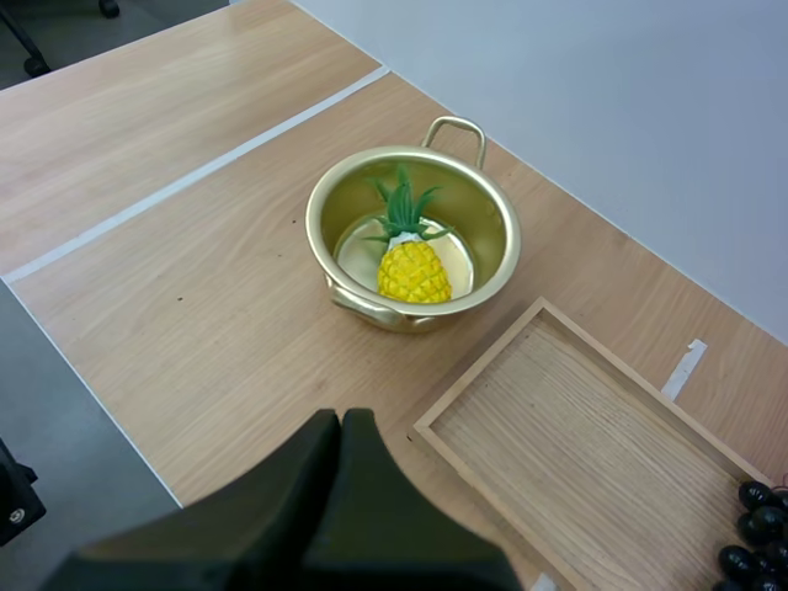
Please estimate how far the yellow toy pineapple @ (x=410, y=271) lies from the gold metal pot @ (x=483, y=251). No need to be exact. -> 9 centimetres
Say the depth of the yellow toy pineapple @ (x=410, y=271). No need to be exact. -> 36 centimetres
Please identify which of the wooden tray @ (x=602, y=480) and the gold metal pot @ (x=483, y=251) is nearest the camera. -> the wooden tray
